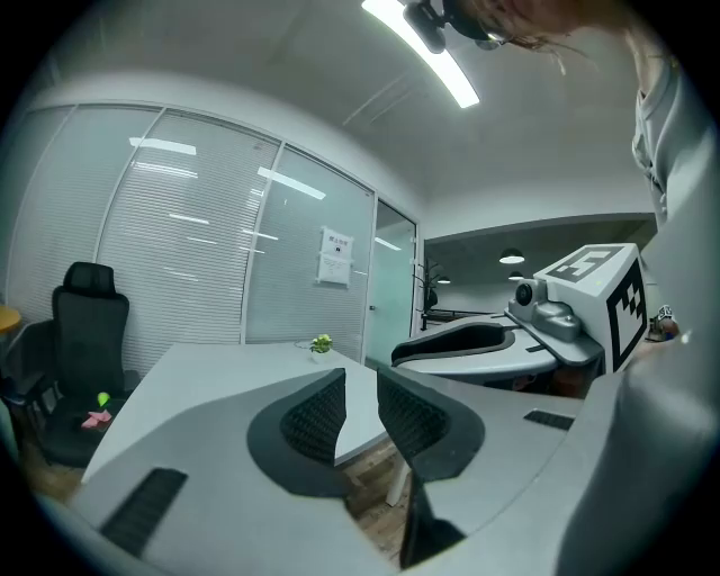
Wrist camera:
| the surface at (234, 375) z distance from camera | 55.2 centimeters. |
| distance from camera to the small potted plant at (322, 344) | 85.5 centimeters. |
| estimated 3D distance, the small potted plant at (322, 344) to the surface at (443, 168) | 316.7 centimeters. |
| the surface at (223, 169) z distance from camera | 82.2 centimeters. |
